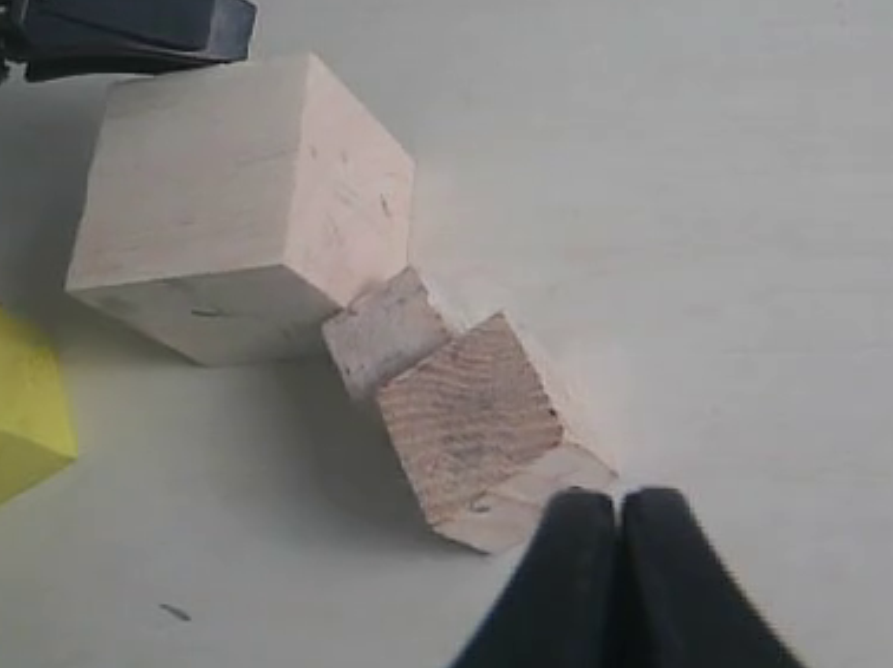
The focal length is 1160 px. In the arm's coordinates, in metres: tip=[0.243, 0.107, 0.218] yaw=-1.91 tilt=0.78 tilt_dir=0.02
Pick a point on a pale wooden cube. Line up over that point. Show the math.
Pale wooden cube: at (246, 211)
Spot straight below the gripper: (863, 658)
Error right in the picture ≈ -0.176 m
Error up in the picture ≈ 0.131 m
Picture right, in the arm's axes = (cos(yaw), sin(yaw)) = (cos(-1.91), sin(-1.91)) = (-0.333, -0.943)
Picture up, in the arm's axes = (-sin(yaw), cos(yaw)) = (0.943, -0.333)
Move = error right * picture right + error up * picture up = -0.176 * (-0.333, -0.943) + 0.131 * (0.943, -0.333) = (0.182, 0.122) m
New position = tip + move = (0.243, 0.107) + (0.182, 0.122) = (0.425, 0.229) m
Distance to move = sqrt(0.182^2 + 0.122^2) = 0.219 m
Lined up already (within 0.02 m)? 0.219 >= 0.02, so no
